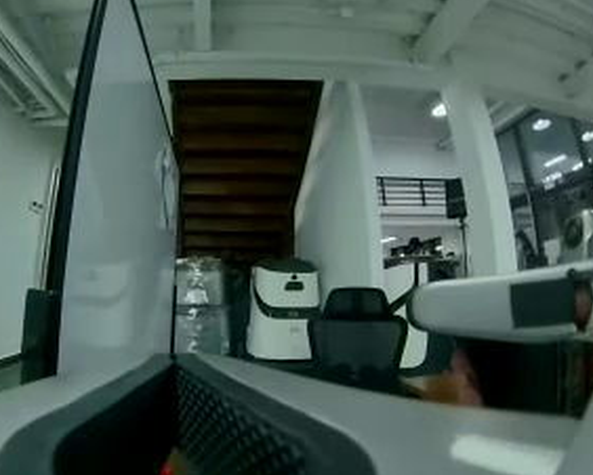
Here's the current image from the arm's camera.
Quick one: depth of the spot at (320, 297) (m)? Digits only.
2.851
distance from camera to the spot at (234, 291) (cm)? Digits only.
291.7
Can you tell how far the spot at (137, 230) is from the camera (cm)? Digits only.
59.3
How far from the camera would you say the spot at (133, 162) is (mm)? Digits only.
532
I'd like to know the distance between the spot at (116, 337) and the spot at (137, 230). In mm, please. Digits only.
229
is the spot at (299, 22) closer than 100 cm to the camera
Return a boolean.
False
